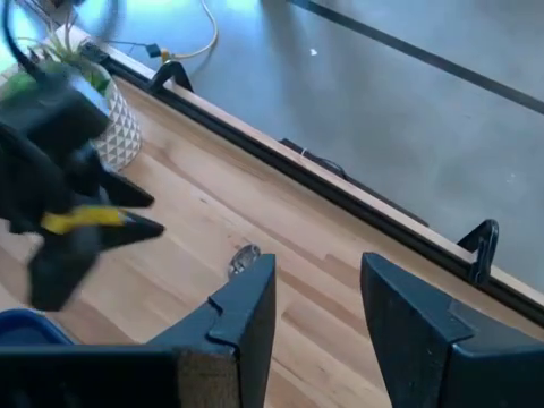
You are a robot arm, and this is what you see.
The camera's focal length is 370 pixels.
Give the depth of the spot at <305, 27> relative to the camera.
approx. 1.97 meters

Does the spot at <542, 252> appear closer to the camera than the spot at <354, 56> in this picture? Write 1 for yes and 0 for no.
1

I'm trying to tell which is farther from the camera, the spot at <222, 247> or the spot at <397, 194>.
the spot at <397, 194>

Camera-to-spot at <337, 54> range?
approx. 1.86 meters

